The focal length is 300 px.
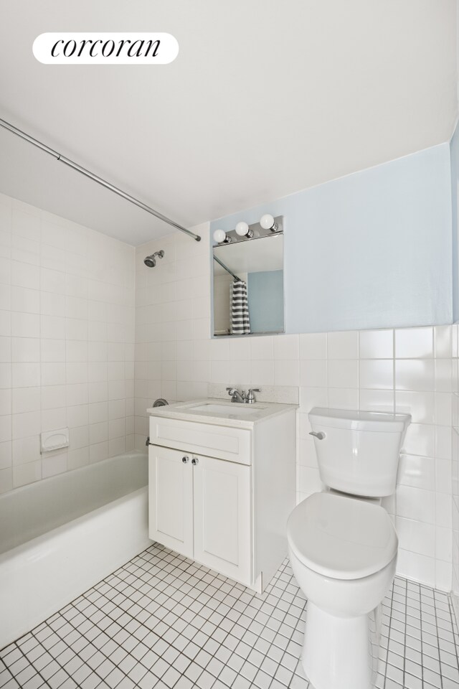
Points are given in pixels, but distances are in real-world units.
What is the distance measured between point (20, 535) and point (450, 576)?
88.4 inches

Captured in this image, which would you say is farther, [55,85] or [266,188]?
[266,188]

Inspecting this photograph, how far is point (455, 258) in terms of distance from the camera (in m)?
1.38

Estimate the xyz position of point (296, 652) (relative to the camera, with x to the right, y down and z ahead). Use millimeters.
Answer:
(252, 1157, 1145)

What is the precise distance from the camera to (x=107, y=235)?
98.8 inches

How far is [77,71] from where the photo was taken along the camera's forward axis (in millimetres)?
1063

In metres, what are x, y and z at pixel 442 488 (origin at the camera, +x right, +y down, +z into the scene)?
(0.99, 0.67, 1.42)

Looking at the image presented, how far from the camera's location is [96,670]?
108 centimetres

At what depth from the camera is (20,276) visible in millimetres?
1942

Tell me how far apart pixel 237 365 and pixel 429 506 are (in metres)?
1.26

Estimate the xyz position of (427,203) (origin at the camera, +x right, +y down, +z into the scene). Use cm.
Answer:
(95, -68, 146)

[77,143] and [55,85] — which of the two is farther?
[77,143]

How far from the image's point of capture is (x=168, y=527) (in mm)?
1651

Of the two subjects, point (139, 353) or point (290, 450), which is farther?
point (139, 353)

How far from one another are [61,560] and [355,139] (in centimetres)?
235

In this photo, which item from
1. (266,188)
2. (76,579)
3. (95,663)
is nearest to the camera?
(95,663)

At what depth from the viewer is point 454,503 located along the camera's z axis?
137 cm

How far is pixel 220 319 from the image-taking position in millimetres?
2174

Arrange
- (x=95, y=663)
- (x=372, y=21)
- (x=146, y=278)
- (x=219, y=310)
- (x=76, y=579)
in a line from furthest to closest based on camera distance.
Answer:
1. (x=146, y=278)
2. (x=219, y=310)
3. (x=76, y=579)
4. (x=95, y=663)
5. (x=372, y=21)

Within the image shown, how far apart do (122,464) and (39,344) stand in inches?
42.4

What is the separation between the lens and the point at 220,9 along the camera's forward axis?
0.88 metres

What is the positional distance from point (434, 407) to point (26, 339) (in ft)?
7.74

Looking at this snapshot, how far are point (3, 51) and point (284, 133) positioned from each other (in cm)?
106
